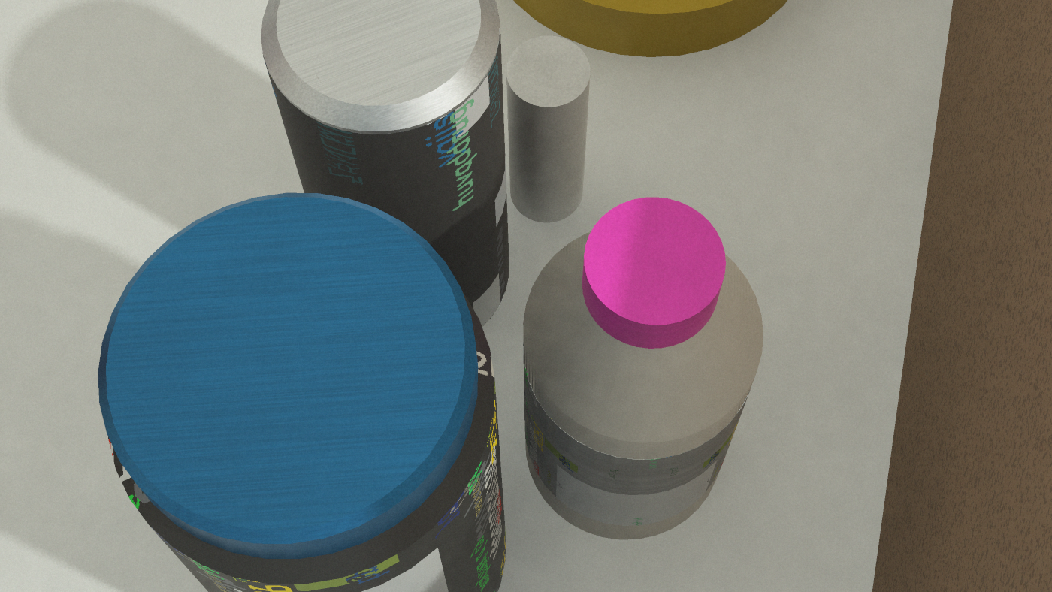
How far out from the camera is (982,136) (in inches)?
15.16

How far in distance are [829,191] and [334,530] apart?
0.797ft

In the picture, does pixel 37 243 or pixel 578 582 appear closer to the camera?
pixel 578 582

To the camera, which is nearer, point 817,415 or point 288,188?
point 817,415

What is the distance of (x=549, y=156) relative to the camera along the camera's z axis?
0.42 metres

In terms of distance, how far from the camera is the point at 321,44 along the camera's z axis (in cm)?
32.3

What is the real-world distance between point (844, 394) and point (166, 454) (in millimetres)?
225

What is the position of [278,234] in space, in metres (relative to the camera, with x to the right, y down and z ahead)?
(-0.048, -0.012, 0.289)

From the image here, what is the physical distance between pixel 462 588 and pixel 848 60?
229 millimetres

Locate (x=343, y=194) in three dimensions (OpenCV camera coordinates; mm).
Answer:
(-43, -24, 349)

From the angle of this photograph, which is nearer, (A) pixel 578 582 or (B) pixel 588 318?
(B) pixel 588 318

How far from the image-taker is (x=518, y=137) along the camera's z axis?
415 mm

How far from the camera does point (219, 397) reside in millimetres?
275

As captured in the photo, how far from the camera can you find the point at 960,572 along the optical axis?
0.31 m

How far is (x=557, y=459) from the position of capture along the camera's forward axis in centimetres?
37.4

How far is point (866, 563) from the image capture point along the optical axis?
1.348 ft

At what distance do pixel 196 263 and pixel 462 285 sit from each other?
124mm
